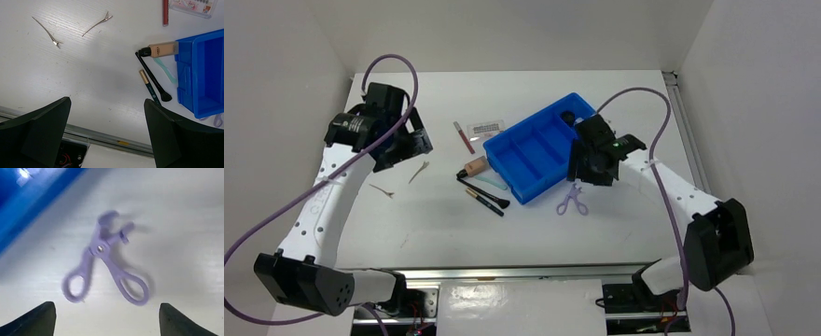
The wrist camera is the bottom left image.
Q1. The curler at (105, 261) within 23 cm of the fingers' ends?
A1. Yes

